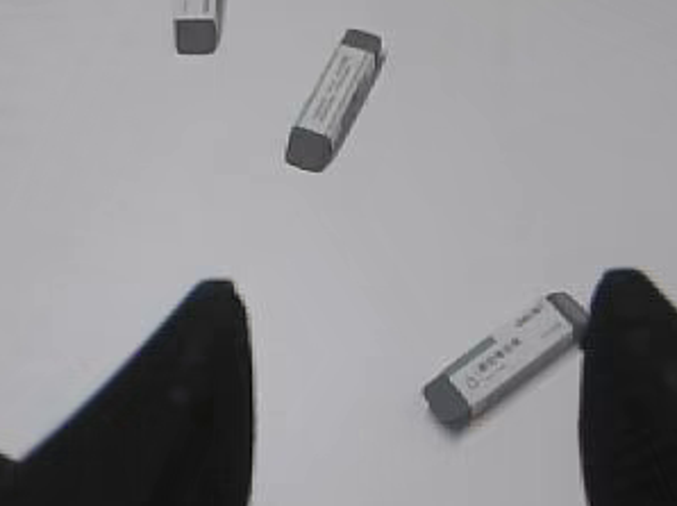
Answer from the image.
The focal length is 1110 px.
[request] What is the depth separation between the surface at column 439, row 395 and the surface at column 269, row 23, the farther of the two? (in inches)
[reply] 3.6 inches, approximately.
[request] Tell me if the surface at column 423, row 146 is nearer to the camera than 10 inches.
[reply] no
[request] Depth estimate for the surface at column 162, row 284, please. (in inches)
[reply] Roughly 14.9 inches from the viewpoint.
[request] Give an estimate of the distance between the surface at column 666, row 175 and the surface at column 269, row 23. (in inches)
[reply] My estimate is 6.5 inches.
